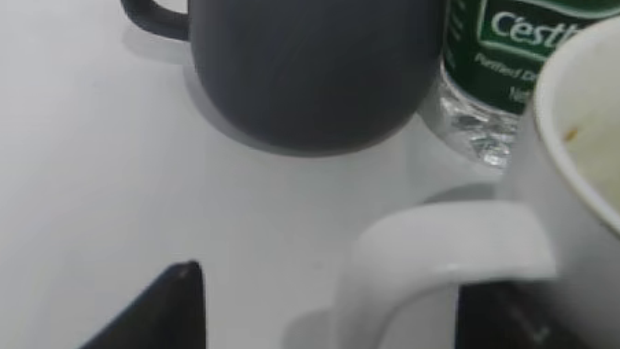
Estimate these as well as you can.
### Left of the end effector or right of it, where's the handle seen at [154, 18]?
I'd say left.

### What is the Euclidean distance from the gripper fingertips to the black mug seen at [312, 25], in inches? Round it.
That's about 4 inches.

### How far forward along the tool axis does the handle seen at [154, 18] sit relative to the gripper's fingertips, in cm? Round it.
16 centimeters along the approach axis.

